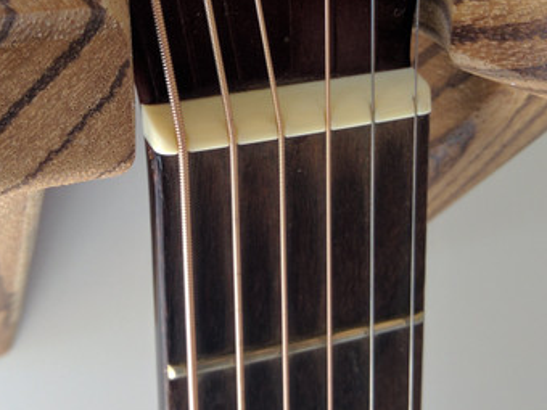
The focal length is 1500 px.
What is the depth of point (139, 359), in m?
0.340
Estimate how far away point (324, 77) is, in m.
0.244
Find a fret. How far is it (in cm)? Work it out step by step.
Position in the image: (293, 348)
Endpoints: (168, 377), (422, 319)
Span in the image = sqrt((422 - 168)^2 + (377 - 319)^2) = 261 px
Actual span ≈ 4.3 cm
Depth = focal length * actual span / span in the image = 1500 * 4.3 / 261 = 24.7 cm
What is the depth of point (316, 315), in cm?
25.3
